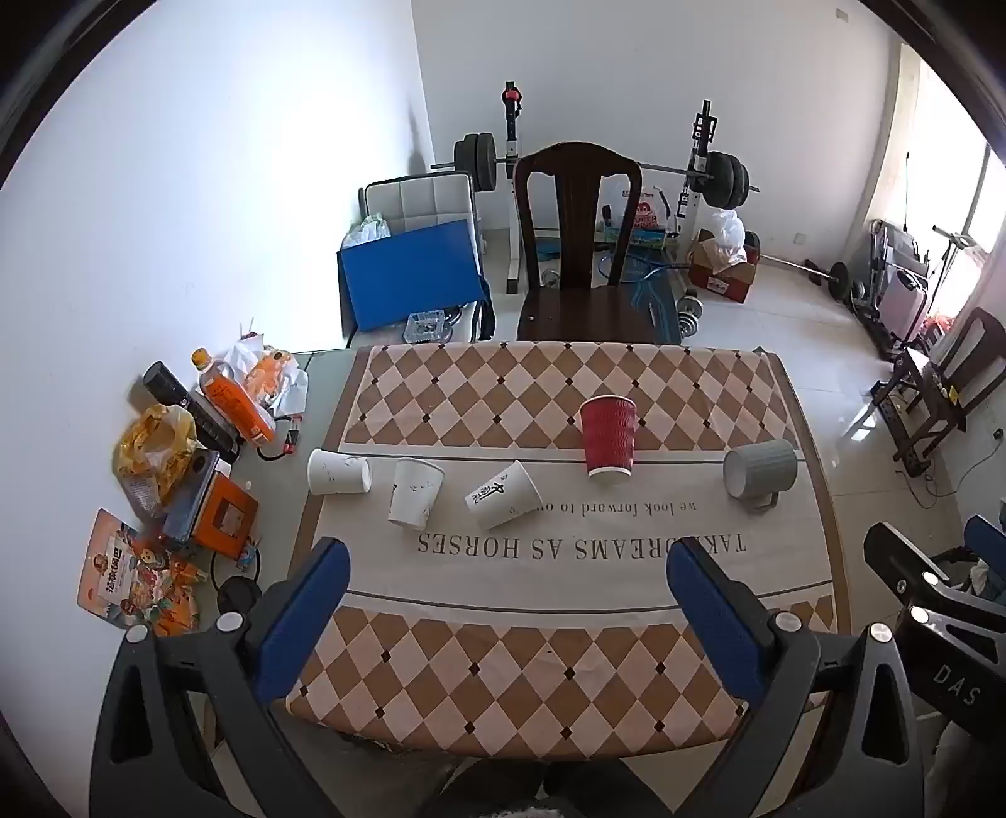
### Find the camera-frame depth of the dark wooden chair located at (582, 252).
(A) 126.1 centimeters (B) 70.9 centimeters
(A)

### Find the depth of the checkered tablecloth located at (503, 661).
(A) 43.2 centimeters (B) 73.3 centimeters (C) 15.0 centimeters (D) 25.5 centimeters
(A)

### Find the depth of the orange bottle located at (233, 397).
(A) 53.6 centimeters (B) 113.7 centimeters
(A)

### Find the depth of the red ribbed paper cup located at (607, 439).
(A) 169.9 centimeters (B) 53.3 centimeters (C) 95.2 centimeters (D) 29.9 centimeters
(B)

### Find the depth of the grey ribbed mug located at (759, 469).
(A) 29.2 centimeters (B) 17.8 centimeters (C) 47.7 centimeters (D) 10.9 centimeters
(C)

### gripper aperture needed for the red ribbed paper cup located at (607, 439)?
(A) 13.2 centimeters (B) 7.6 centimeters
(B)

